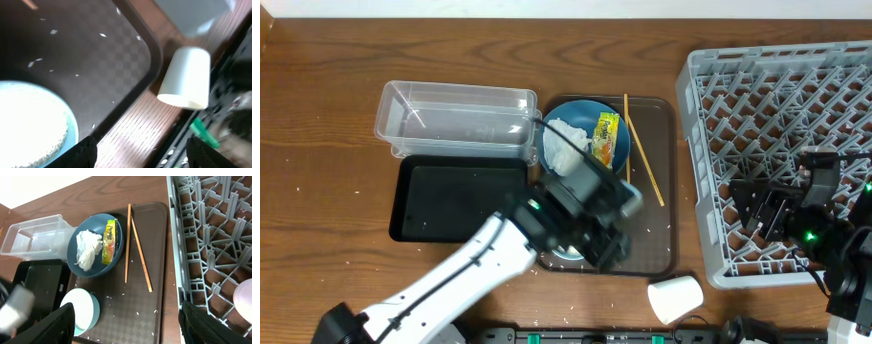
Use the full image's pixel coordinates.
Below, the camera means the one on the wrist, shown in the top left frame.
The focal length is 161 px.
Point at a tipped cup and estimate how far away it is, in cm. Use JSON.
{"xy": [185, 77], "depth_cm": 22.3}
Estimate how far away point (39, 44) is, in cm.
19.1
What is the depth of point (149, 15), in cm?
25.8
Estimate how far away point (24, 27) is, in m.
0.18
